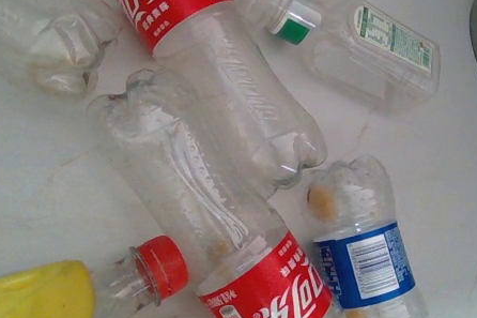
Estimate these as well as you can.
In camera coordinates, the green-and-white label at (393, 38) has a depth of thirty-two centimetres.
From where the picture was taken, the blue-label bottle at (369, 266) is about twenty-five centimetres away.
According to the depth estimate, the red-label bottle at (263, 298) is twenty-one centimetres from the camera.
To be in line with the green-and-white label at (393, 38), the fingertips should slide seven centimetres to the right.
